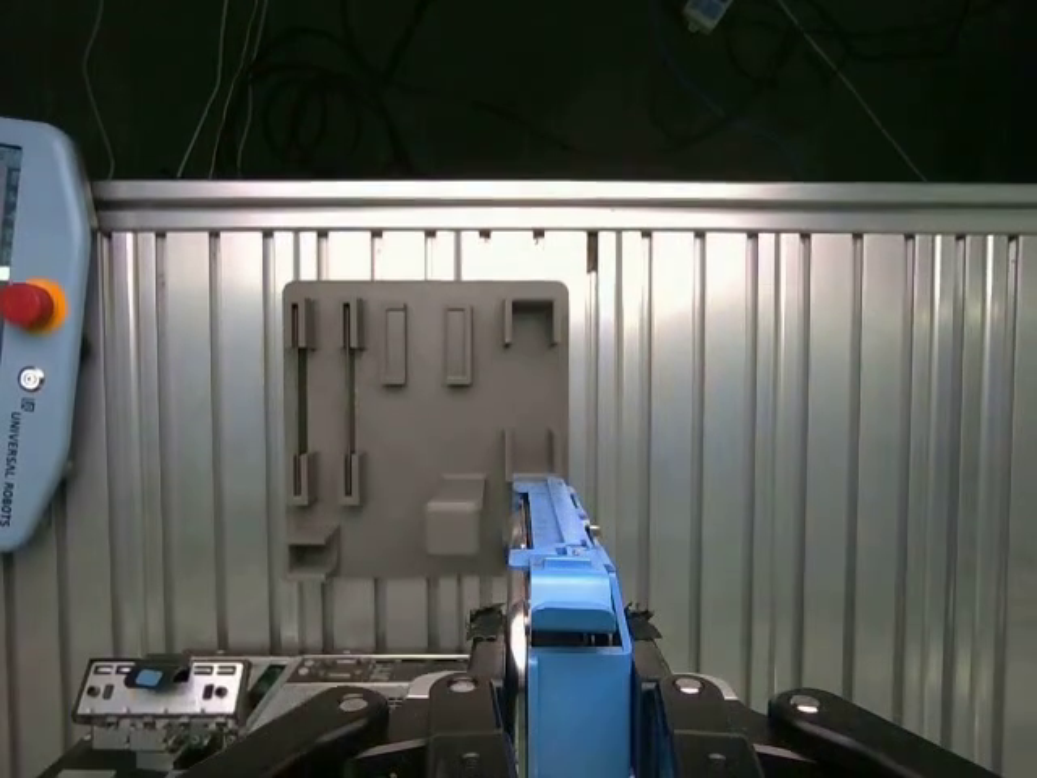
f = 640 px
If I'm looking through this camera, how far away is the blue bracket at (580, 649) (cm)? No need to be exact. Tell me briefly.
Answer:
13cm from the camera.
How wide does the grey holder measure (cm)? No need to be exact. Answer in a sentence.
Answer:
I'd say 20cm.
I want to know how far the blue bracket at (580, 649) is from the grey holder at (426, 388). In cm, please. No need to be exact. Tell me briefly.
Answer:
About 35cm.
